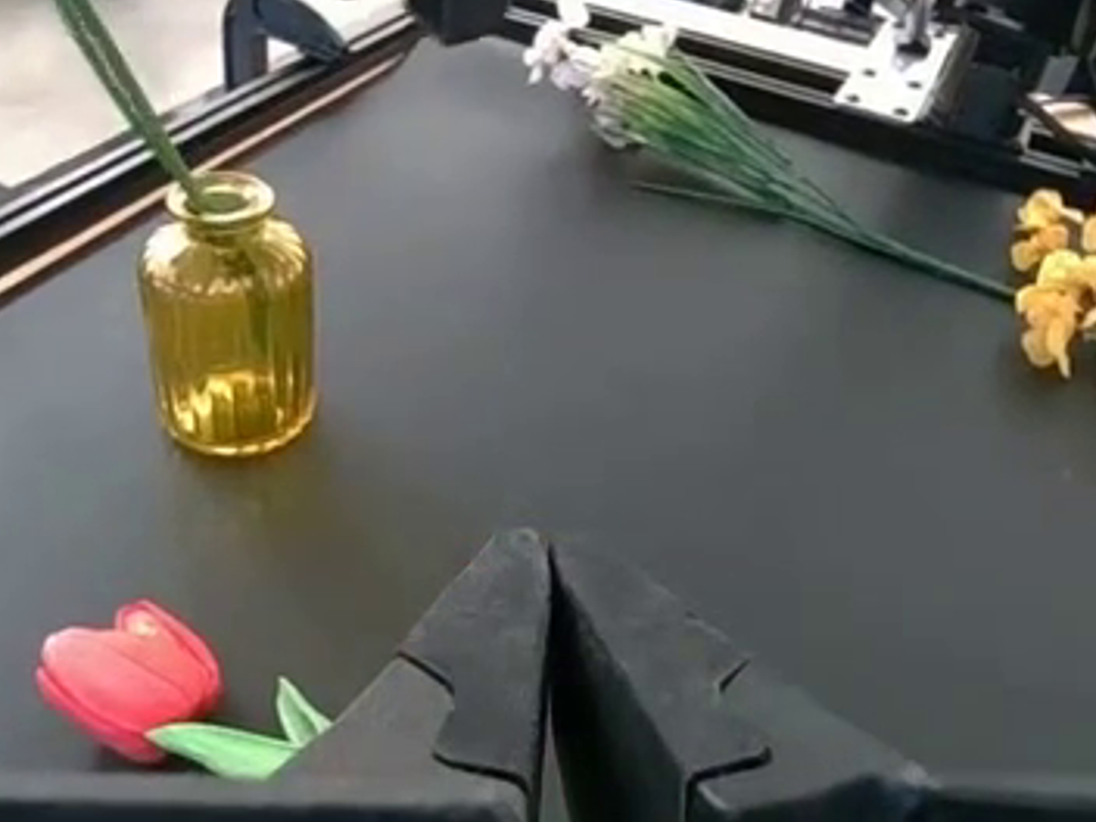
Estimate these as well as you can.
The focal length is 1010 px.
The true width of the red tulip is 1.6 inches.
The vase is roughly 2.3 inches across.
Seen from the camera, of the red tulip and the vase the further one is the vase.
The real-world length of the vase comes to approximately 4.0 inches.
